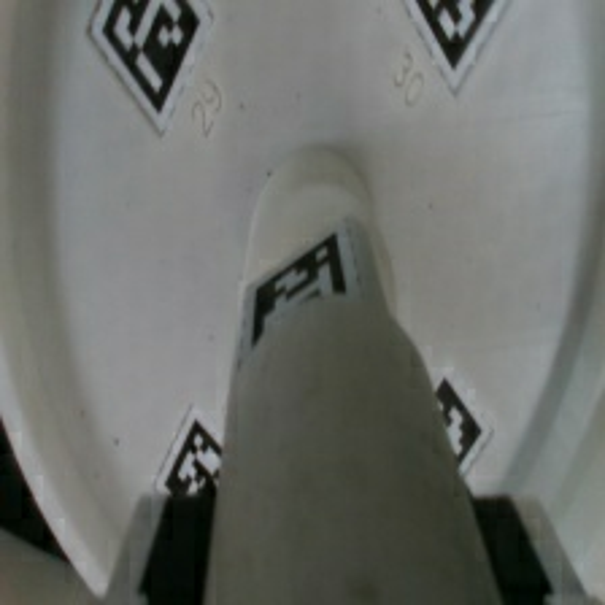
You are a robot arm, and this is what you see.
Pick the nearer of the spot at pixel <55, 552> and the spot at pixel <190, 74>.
The spot at pixel <190, 74>.
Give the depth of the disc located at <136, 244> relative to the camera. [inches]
About 5.4 inches.
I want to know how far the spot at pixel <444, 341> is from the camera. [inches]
About 5.8 inches.
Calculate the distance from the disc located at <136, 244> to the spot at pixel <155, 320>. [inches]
About 0.6 inches.
